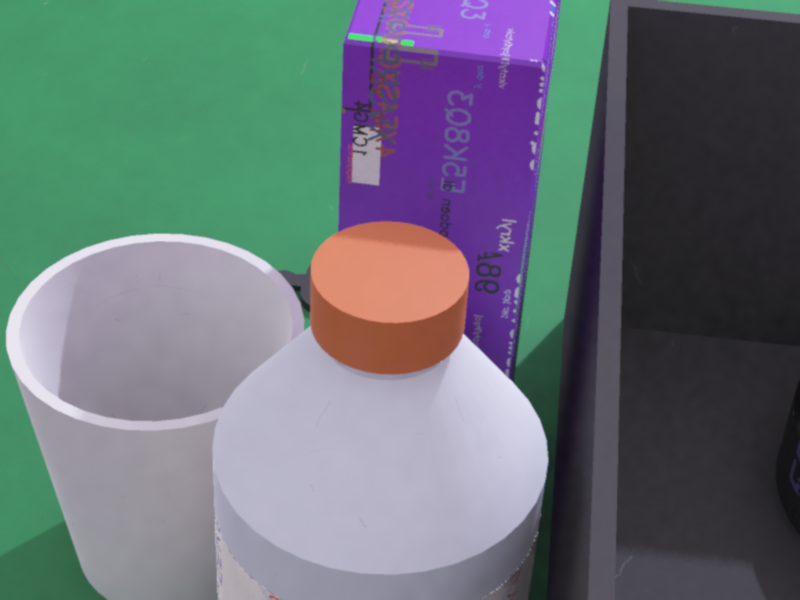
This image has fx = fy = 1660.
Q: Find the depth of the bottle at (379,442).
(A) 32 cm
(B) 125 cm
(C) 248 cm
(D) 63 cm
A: (A)
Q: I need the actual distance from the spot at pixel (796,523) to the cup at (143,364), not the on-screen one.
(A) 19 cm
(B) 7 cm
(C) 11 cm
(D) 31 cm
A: (A)
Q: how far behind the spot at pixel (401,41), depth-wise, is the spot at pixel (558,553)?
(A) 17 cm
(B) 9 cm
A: (B)
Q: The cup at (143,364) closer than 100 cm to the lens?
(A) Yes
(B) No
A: (A)
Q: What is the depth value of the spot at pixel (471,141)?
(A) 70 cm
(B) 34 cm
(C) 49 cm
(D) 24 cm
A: (B)
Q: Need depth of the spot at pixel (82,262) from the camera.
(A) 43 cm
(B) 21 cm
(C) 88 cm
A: (A)
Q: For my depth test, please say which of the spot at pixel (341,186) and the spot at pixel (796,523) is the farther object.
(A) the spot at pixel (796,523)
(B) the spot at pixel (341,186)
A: (A)
